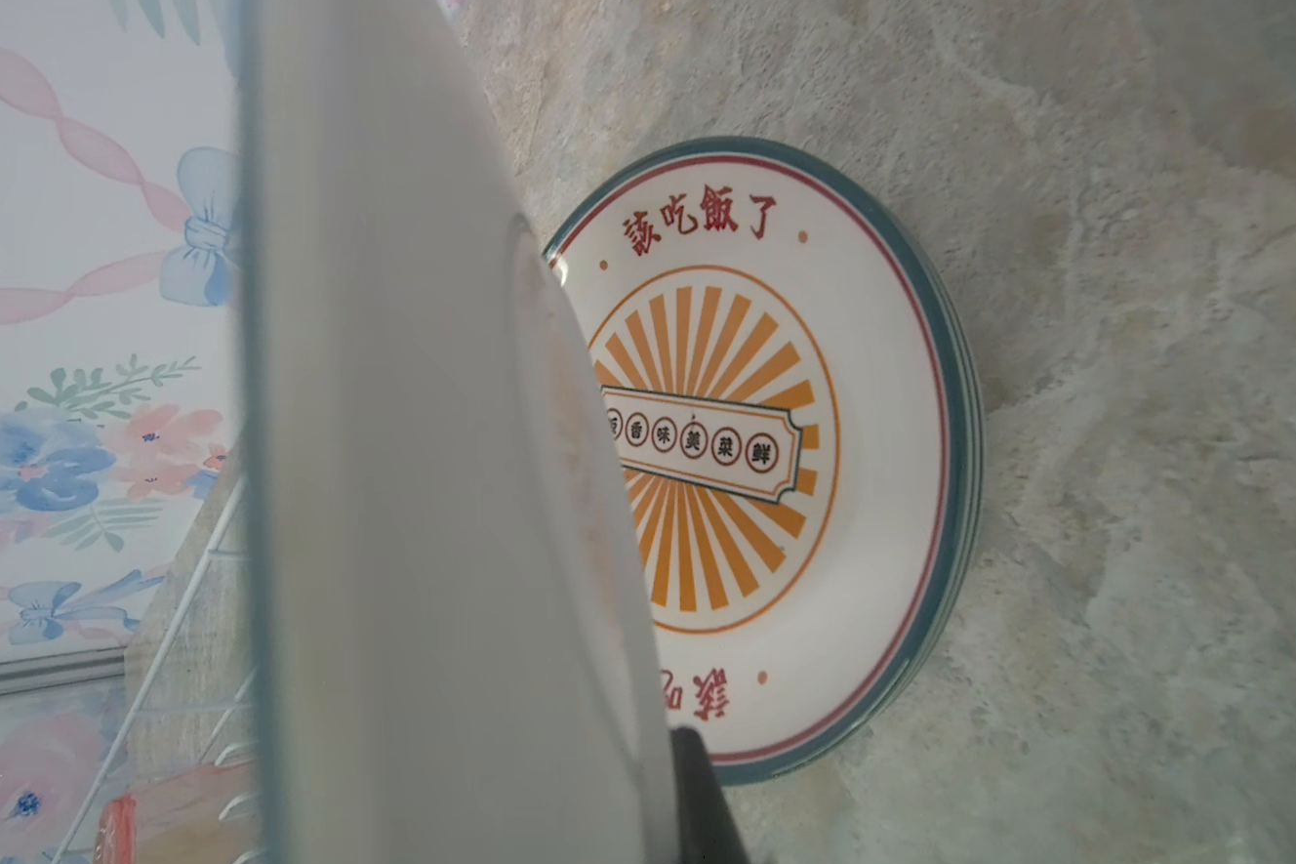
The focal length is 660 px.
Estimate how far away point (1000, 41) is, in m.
0.198
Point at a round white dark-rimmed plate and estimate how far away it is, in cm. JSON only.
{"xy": [784, 370], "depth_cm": 21.6}
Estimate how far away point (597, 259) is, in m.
0.271
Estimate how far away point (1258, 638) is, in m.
0.148
